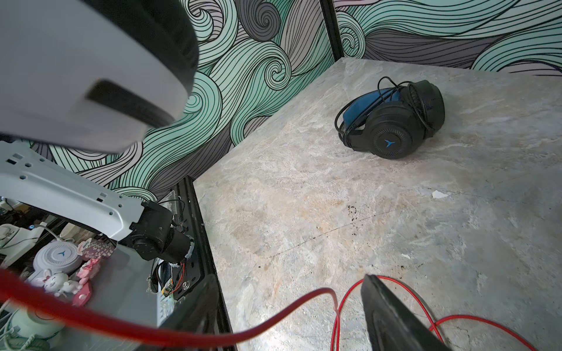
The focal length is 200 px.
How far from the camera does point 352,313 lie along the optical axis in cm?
28.0

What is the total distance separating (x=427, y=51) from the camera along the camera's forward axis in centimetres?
53.2

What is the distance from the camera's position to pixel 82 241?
2.182 feet

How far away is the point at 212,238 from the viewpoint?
48.5 cm

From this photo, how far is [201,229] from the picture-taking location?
1.727 ft

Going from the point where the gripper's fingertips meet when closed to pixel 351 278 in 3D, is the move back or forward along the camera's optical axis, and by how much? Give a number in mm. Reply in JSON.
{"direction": "forward", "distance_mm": 212}

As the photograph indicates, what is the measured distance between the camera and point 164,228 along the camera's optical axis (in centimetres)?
40.6

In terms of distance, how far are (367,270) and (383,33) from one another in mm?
637

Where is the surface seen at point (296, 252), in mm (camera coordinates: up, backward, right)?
(-140, -369, 15)

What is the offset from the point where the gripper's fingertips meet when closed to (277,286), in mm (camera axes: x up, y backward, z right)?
(-137, -252, -19)

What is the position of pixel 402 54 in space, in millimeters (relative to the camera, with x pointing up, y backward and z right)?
(329, -591, 337)

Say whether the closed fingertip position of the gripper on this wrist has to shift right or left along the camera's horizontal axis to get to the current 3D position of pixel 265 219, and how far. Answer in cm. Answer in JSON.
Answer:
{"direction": "left", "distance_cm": 5.1}

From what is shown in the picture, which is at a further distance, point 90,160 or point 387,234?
point 90,160

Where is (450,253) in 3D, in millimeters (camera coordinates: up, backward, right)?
(-105, -272, 222)

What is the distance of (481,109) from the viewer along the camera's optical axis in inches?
15.02

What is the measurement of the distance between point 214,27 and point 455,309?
0.772m

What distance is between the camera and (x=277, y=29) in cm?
66.0

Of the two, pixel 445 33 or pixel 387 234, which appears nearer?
pixel 387 234

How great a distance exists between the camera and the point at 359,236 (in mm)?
339

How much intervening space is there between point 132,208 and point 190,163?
363 mm

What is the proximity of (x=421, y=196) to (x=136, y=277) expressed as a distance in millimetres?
683

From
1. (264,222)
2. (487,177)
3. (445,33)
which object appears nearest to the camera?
(487,177)

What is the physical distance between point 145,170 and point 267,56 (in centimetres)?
54.6

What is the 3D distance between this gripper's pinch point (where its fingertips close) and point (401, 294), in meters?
0.255

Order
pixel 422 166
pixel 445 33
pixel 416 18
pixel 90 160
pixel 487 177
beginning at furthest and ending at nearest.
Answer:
pixel 90 160 > pixel 416 18 > pixel 445 33 > pixel 422 166 > pixel 487 177

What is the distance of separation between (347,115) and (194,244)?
1.559 feet
